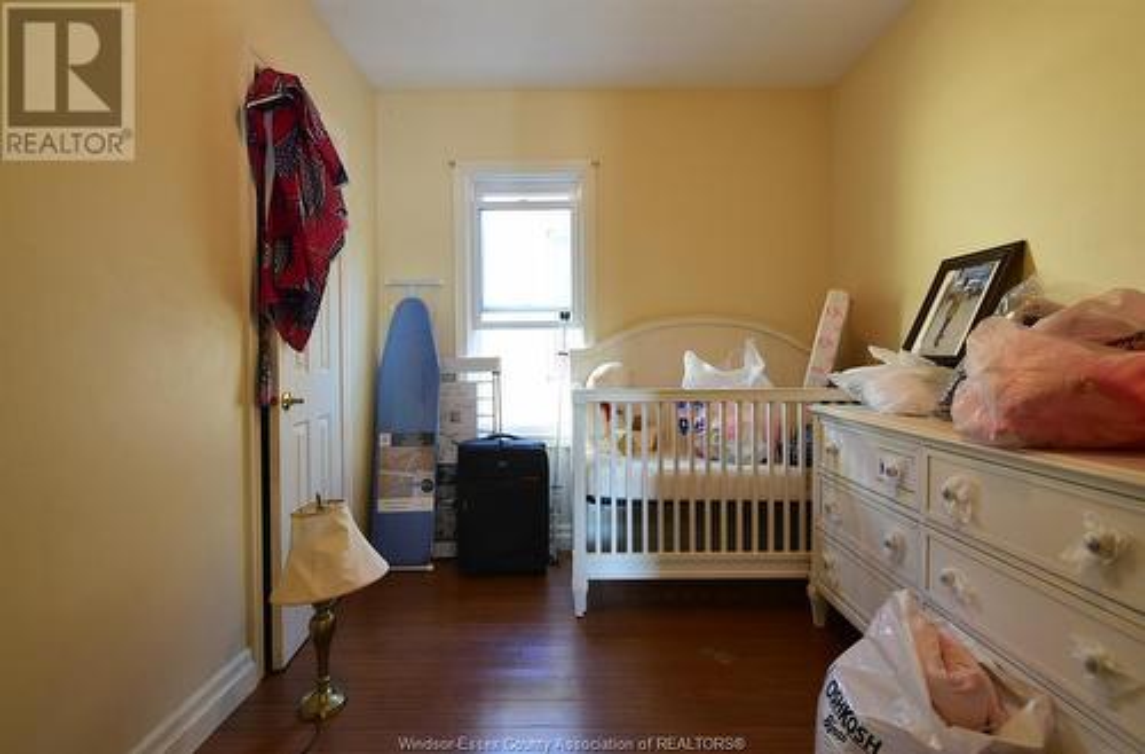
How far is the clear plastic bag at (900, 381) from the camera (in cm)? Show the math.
Opposite edges: (834, 373), (933, 413)
True size ≈ 33.3 cm
Size in the image = √((933 - 834)² + (413 - 373)²) = 107 px
Focal length ≈ 570 px
Depth = focal length · true size / size in the image = 570 · 33.3 / 107 = 177.4 cm
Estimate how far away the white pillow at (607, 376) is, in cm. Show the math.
Opposite edges: (586, 379), (629, 377)
True size ≈ 22.2 cm
Size in the image = √((629 - 586)² + (379 - 377)²) = 43 px
Depth = focal length · true size / size in the image = 570 · 22.2 / 43 = 294.3 cm
